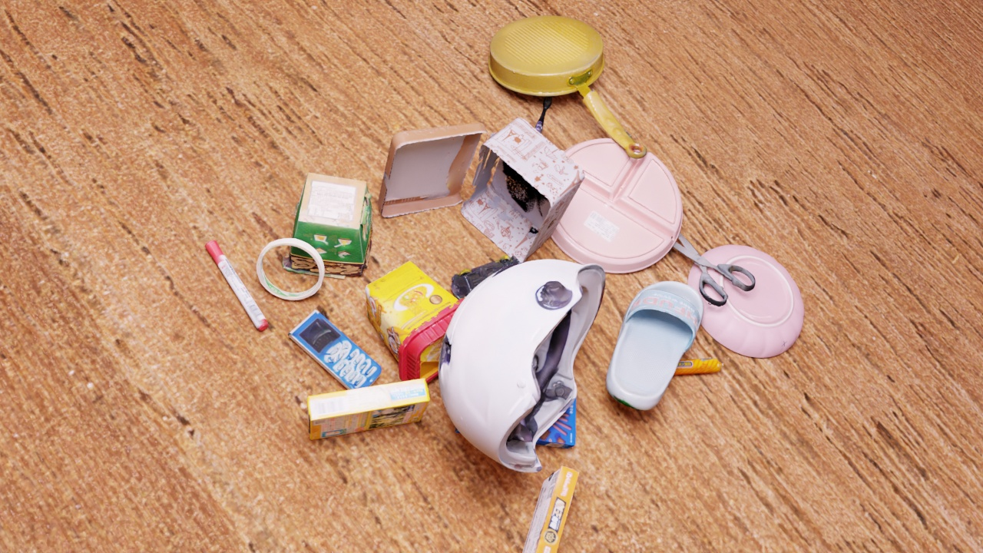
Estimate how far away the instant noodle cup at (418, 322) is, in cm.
91.2
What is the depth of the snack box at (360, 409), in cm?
84.9
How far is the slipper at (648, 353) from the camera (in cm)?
97.5
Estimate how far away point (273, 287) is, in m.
0.912
